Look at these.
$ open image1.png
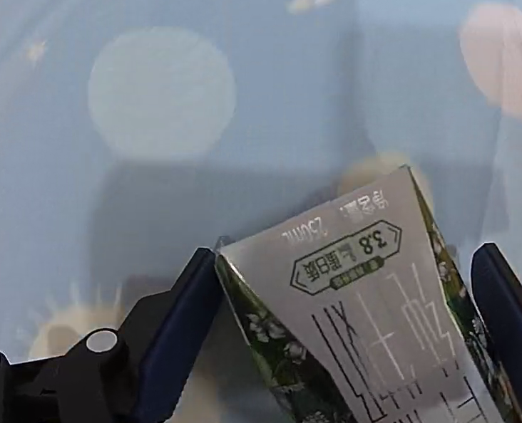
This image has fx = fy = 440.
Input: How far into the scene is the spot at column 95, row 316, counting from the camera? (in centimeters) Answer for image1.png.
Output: 12.3
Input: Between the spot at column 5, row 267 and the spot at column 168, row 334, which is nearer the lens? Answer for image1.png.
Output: spot at column 168, row 334
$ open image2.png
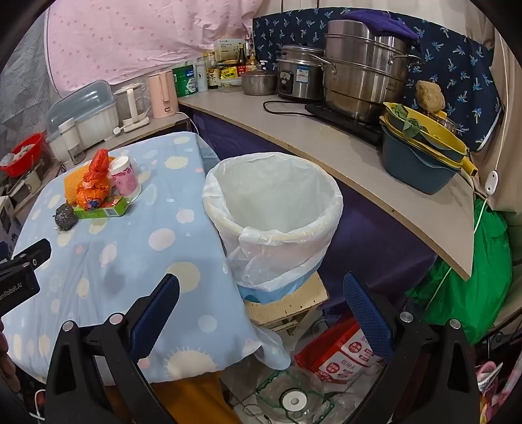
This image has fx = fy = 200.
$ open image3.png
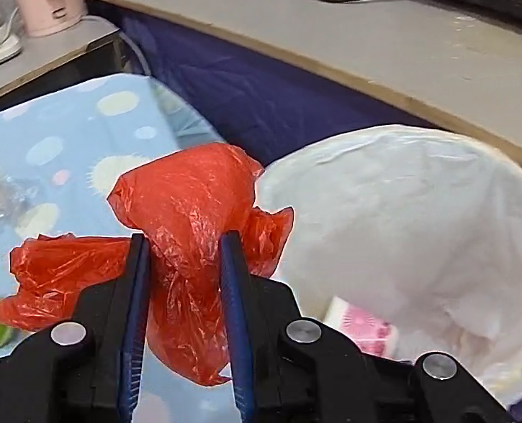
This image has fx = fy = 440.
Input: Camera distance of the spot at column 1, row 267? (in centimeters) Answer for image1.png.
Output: 12.3
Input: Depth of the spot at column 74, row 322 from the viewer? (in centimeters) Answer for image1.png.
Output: 12.3
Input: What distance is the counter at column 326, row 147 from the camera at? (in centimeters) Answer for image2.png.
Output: 45.6
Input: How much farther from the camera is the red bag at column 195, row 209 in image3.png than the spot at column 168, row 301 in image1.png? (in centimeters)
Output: 3.1
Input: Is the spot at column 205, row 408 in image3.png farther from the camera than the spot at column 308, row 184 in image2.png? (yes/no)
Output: no
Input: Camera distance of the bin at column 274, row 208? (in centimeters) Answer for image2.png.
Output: 51.8
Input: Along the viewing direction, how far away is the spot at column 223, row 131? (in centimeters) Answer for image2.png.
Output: 79.6
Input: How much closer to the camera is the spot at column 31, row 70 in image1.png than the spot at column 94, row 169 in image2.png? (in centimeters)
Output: 15.3
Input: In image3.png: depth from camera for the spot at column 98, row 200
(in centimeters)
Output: 38.8
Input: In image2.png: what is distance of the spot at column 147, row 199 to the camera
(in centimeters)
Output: 36.8
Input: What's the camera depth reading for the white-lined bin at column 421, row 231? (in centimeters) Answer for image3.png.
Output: 42.5
